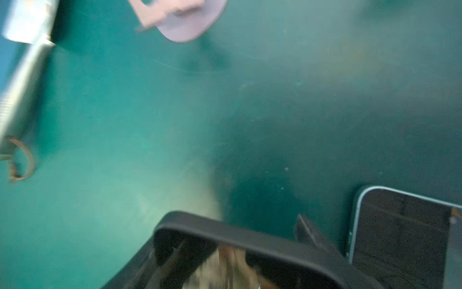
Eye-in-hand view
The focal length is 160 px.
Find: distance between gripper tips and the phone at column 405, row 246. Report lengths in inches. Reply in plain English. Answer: The gap from the gripper tips to the phone at column 405, row 246 is around 4.1 inches.
